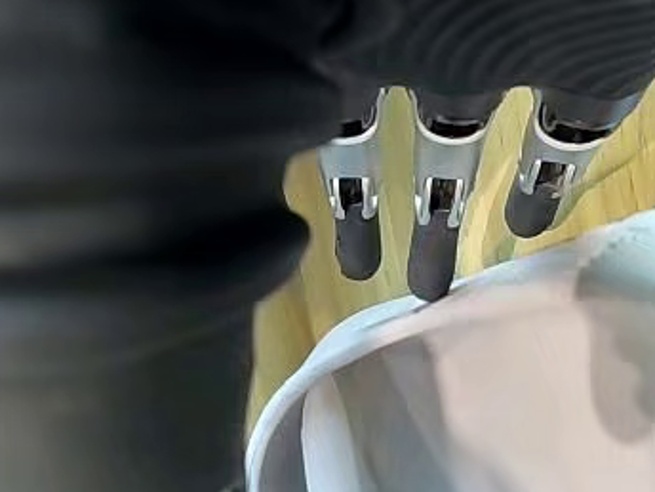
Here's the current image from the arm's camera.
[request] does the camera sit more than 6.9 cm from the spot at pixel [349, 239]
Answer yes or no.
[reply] yes
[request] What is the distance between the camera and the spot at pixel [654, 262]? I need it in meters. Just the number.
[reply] 0.13
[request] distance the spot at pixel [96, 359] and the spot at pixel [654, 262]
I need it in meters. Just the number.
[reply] 0.12
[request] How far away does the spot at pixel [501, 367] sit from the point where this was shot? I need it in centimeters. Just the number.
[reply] 16
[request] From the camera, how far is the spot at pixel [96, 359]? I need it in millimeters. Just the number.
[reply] 50
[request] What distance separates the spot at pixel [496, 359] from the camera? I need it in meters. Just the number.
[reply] 0.16
